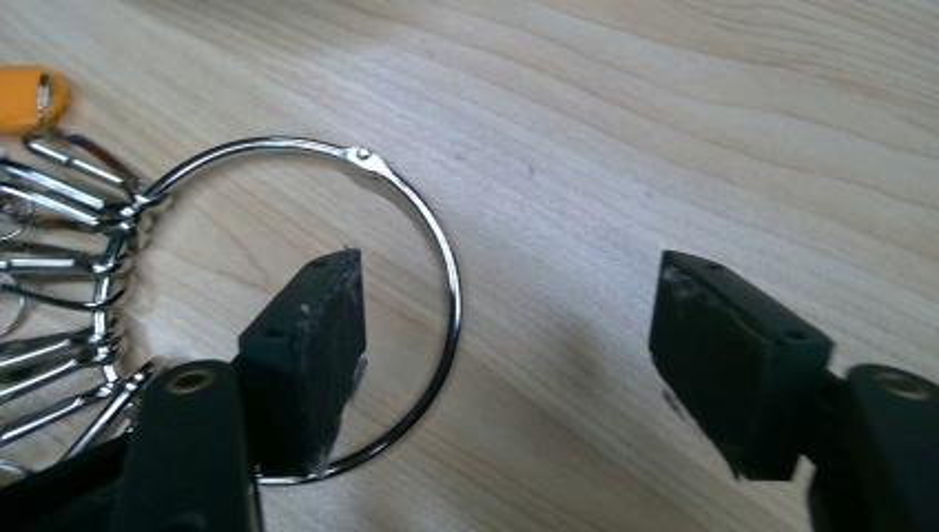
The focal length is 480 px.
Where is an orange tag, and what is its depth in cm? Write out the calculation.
Location: (29, 94)
Endpoints: (35, 65), (35, 129)
Span in the image = 129 - 65 = 64 px
Physical span ≈ 1.8 cm
Depth = focal length * physical span / span in the image = 480 * 1.8 / 64 = 13.5 cm
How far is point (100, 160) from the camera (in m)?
0.13
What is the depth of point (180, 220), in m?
0.13
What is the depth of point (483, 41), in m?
0.14
